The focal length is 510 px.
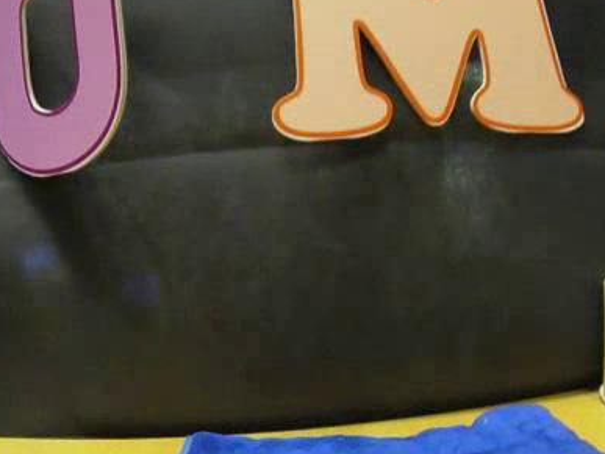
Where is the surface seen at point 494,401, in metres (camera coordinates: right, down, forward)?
(0.216, 0.217, 0.497)

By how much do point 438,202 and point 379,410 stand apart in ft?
0.849

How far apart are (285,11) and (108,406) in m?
0.524

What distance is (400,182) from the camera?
0.489 m

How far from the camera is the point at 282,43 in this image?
1.615 feet

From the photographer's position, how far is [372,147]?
488 millimetres

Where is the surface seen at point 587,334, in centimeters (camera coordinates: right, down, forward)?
(32.2, 12.8, 48.7)

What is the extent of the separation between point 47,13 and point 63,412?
1.686 ft

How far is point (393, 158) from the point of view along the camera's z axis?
1.604 ft

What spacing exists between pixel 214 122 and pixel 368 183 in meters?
0.168

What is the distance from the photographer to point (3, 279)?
1.632 feet

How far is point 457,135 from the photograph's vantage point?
491mm

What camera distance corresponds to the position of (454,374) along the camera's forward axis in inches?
19.47

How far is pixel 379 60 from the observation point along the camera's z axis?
48.8cm

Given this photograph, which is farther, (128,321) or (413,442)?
(128,321)

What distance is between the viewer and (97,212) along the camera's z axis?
0.498 metres

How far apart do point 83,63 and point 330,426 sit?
1.628 feet

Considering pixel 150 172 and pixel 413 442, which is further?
pixel 150 172

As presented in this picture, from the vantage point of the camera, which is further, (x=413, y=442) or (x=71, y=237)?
(x=71, y=237)

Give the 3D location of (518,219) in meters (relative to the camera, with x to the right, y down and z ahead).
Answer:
(0.224, -0.014, 0.489)

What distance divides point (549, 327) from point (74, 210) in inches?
21.12
